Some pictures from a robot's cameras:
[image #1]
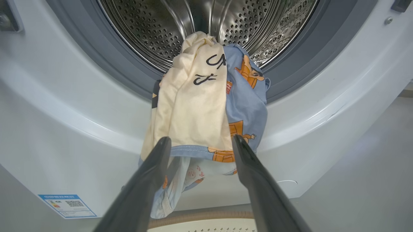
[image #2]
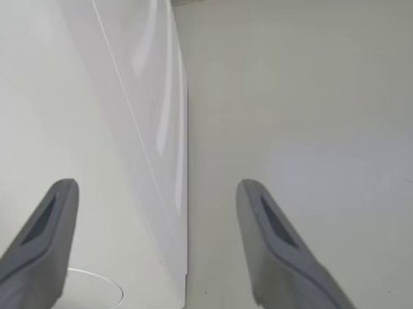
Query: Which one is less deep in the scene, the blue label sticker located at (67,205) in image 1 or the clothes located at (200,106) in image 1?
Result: the clothes
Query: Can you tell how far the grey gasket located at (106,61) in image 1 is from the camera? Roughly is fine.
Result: 16 cm
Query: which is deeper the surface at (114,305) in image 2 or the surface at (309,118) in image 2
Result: the surface at (309,118) in image 2
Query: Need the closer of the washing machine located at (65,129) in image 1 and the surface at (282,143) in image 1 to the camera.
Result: the washing machine located at (65,129) in image 1
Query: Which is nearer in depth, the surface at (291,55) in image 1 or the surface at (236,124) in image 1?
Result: the surface at (236,124) in image 1
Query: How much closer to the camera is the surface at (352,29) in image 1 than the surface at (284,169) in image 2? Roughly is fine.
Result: 38 cm
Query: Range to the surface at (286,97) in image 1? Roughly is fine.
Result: 23 cm
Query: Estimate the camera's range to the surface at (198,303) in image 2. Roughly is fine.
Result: 44 cm
